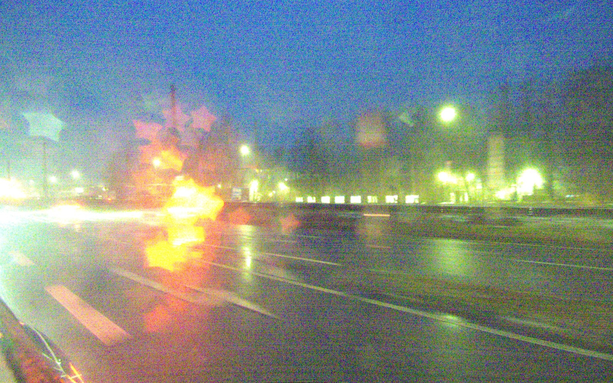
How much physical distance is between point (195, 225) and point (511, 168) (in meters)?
46.0

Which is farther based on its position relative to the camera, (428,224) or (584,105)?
(584,105)

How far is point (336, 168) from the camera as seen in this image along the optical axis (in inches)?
2353

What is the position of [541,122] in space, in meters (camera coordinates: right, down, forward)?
(34.77, -9.63, 46.28)

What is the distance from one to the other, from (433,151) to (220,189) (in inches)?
1882

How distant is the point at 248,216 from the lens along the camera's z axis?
1971 centimetres

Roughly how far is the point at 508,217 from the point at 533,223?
1.45m

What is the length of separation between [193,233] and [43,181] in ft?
212

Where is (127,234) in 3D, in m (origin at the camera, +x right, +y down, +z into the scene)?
(-7.94, 1.96, 14.50)

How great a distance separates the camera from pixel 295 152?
66.4 meters

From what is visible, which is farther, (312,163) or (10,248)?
(312,163)

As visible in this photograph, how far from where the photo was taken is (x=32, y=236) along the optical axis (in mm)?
14230

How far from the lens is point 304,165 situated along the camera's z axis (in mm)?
68009

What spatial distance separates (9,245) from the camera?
1095 centimetres

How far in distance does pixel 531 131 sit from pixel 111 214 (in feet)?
173

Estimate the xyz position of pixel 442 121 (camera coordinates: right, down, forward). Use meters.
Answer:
(19.25, -9.14, 43.52)

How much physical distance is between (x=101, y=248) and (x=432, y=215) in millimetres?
13336

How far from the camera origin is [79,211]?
30.3 metres

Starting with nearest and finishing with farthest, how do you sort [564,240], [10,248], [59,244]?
[564,240], [10,248], [59,244]

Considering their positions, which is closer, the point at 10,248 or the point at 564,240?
the point at 564,240

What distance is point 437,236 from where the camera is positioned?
11.4 meters

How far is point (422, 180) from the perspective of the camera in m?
43.9

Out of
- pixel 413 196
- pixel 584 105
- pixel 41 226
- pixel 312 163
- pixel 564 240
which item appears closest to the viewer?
pixel 564 240
